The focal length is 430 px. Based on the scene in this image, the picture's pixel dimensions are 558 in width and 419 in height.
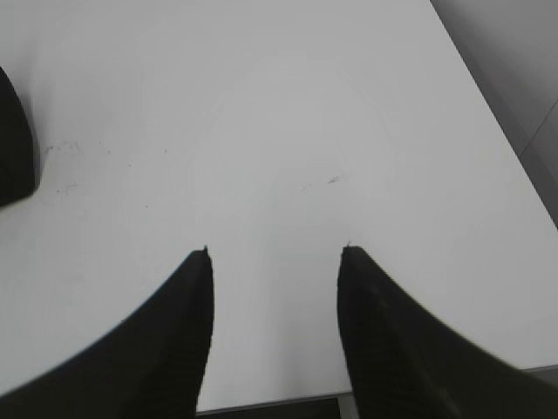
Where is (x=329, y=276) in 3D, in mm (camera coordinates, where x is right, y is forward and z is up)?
(39, 347, -67)

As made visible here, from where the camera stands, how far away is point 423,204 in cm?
38.1

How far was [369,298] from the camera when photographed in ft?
0.299

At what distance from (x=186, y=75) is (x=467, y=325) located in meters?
0.379

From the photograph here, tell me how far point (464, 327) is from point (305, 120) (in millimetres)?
242

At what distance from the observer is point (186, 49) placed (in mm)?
515

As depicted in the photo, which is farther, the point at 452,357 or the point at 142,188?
the point at 142,188

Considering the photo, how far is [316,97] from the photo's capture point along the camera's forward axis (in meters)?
0.461

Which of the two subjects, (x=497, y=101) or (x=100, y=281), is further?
(x=497, y=101)

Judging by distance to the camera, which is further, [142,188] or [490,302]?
[142,188]

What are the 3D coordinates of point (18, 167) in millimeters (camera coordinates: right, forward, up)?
(-237, 390, 24)

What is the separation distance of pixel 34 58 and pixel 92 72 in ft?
0.273

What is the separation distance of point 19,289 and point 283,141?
26.4cm

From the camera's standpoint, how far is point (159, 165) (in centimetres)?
41.8

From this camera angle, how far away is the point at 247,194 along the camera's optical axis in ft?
1.297

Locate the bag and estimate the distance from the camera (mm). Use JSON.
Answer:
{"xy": [13, 140], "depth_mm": 396}

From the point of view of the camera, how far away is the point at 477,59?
0.575 metres

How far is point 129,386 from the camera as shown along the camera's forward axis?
62mm
